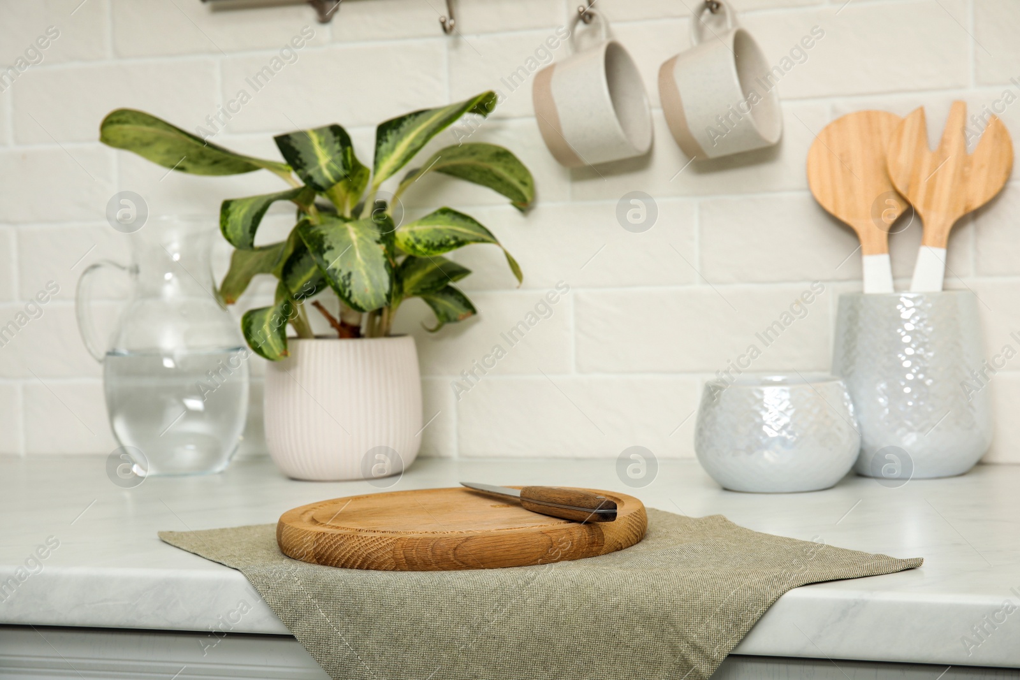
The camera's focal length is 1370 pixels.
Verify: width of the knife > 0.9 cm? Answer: Yes.
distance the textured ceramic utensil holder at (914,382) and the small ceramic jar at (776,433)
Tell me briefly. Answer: Around 14 cm.
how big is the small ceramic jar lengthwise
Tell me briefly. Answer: Best guess, 13 cm.
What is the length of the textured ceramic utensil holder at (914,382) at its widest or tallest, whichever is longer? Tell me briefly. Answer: Maybe 16 cm.
